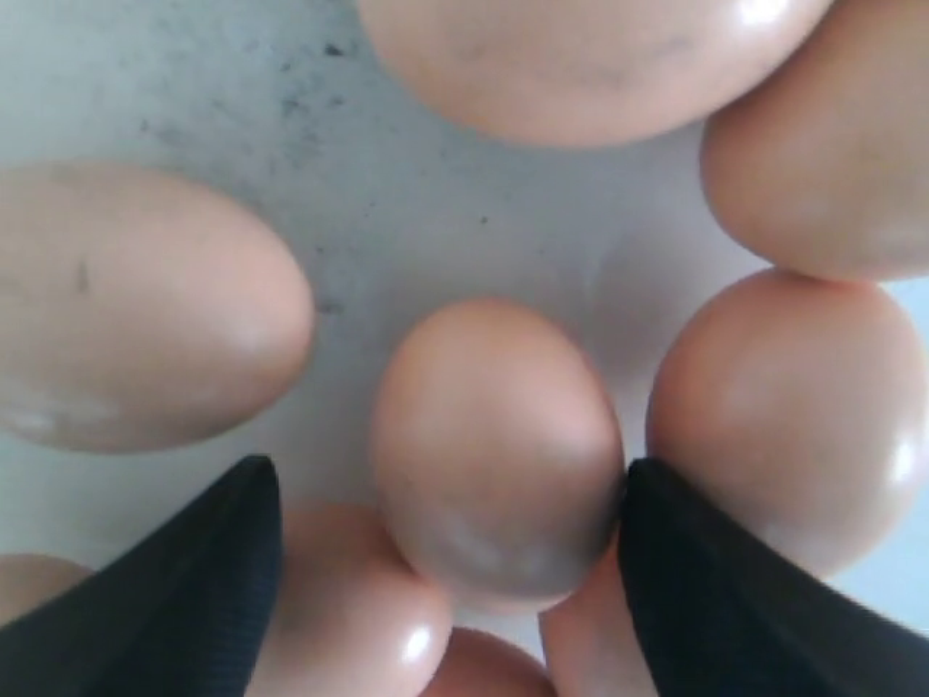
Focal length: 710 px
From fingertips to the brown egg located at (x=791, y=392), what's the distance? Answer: 0.055m
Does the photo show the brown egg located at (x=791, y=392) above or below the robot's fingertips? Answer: above
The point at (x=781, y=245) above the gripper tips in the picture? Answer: yes
